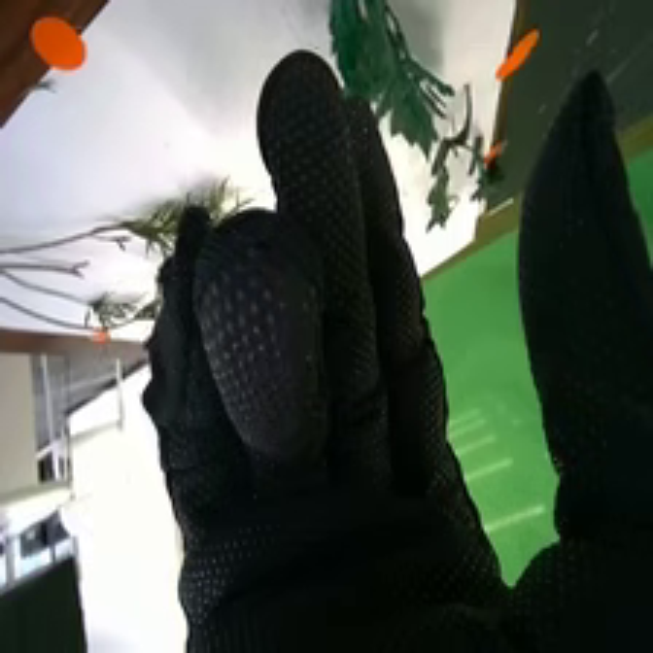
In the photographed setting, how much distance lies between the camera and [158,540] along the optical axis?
2.817 meters

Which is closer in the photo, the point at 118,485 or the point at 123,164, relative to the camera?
the point at 123,164

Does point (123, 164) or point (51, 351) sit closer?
point (123, 164)

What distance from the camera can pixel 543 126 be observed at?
26.5 centimetres

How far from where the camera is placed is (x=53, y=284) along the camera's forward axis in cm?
18.4

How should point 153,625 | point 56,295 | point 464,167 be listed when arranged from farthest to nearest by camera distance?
point 153,625
point 464,167
point 56,295

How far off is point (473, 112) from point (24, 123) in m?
0.225

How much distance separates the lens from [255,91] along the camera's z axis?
0.140 meters

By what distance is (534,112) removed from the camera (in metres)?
0.242

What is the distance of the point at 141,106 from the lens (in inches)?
4.95

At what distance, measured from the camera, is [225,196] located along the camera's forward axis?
179mm

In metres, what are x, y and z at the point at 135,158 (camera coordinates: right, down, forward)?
(-0.084, -0.040, 0.142)

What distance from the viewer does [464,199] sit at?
317 millimetres

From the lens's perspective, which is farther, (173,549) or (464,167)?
(173,549)

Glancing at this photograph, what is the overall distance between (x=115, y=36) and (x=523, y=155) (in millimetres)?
313

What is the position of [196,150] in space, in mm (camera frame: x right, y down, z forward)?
(-61, -45, 151)

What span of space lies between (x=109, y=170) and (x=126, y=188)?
1.1 cm

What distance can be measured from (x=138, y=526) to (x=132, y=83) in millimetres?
3349

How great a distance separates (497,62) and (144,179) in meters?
0.188

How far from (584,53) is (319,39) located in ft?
0.621

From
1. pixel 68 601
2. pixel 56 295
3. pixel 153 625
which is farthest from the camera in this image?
pixel 153 625

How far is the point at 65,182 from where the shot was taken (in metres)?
0.138

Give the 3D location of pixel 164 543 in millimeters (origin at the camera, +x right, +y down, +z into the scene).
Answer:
(-1414, 1057, 2804)
